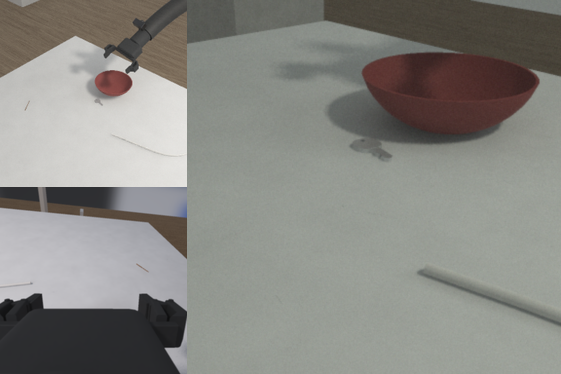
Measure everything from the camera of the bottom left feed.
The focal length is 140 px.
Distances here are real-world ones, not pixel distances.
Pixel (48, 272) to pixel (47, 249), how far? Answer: 15.0 cm
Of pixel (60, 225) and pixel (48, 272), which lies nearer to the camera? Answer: pixel (48, 272)
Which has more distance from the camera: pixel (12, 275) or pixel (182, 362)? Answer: pixel (12, 275)
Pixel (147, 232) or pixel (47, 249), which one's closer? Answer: pixel (47, 249)
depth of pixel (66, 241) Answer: 60.7 cm
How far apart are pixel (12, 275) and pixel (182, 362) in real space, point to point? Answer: 45.5 cm
